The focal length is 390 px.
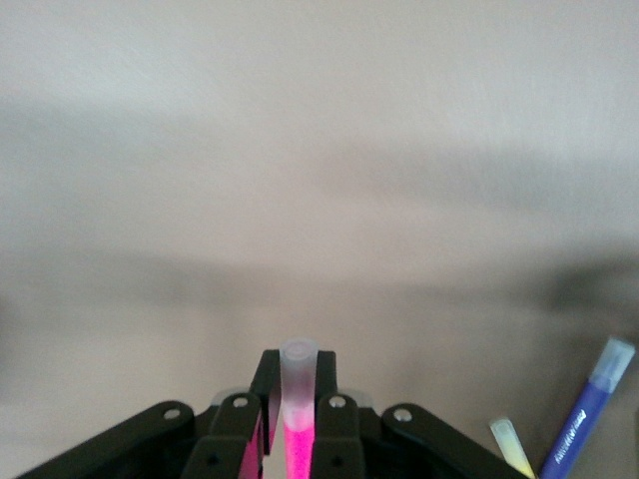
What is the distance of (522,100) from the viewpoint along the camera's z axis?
22.5cm

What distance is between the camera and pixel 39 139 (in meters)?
0.23

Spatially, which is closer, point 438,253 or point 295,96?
point 295,96

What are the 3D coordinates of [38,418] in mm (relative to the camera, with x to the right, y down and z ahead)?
(-213, 131, 288)

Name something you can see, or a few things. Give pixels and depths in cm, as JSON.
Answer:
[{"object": "pink marker", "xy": [297, 424], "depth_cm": 16.4}]

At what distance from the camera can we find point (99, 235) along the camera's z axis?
24.7cm

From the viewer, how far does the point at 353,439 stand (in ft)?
0.31

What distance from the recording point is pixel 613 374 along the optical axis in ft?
0.89

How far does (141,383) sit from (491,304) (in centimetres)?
25.5

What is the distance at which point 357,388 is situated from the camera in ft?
0.92

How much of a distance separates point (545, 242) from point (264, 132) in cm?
19.3

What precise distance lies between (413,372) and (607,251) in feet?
0.50

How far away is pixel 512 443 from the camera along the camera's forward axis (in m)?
0.29

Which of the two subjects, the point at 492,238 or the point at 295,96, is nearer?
the point at 295,96

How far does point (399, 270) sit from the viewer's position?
0.26 m

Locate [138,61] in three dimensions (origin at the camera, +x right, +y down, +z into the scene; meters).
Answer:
(-0.104, -0.103, 0.217)

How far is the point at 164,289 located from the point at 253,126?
123 millimetres
